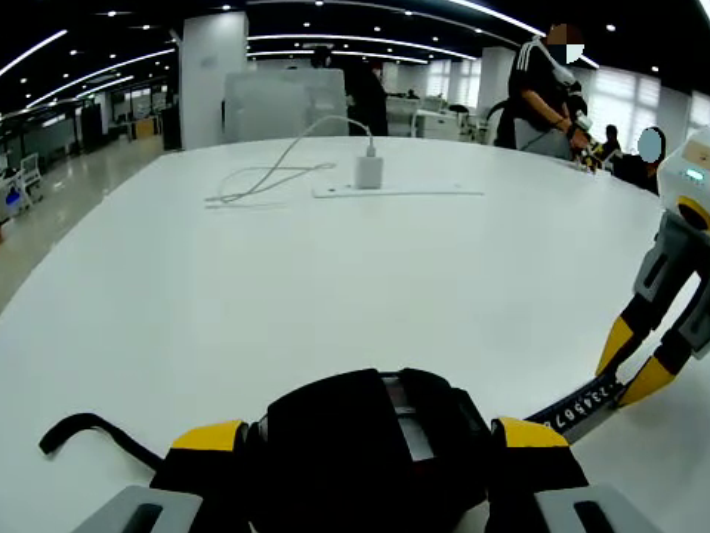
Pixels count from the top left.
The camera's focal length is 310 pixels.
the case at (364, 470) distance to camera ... 67 millimetres
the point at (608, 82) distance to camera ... 3397 millimetres
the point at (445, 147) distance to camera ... 971 millimetres
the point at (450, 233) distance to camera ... 374 millimetres
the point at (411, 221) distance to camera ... 400 millimetres
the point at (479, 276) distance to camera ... 292 millimetres
